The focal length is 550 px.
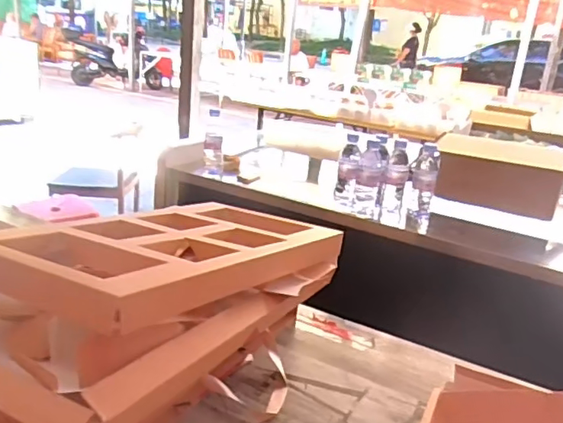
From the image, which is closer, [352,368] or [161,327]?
[161,327]

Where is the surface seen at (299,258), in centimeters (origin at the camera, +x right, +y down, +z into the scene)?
(2.5, 6.6, 77.2)

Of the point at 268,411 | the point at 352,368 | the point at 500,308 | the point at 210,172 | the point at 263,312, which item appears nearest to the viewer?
the point at 263,312

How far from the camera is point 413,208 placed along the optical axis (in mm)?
1370

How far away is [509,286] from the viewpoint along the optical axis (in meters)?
1.212

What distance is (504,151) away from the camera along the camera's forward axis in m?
1.397

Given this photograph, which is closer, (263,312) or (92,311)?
(92,311)

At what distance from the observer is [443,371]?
0.874m

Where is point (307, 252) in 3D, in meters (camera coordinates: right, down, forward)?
(0.038, 0.059, 0.789)

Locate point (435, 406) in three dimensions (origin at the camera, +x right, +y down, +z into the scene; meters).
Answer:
(0.197, 0.249, 0.697)

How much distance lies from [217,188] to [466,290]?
2.464ft

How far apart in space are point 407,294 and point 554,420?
0.656 metres

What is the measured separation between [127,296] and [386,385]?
500 millimetres

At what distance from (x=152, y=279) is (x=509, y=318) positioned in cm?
96.3

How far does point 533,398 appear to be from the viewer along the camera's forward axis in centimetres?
69.4

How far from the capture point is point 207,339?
0.576m

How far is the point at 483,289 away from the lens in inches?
49.12

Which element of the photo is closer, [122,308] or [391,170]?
[122,308]

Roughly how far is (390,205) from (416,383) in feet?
2.002

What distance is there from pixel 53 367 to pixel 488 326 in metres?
1.005

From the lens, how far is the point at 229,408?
74.6 cm

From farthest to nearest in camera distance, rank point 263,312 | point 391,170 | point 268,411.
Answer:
point 391,170
point 268,411
point 263,312

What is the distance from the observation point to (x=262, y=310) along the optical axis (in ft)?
2.163
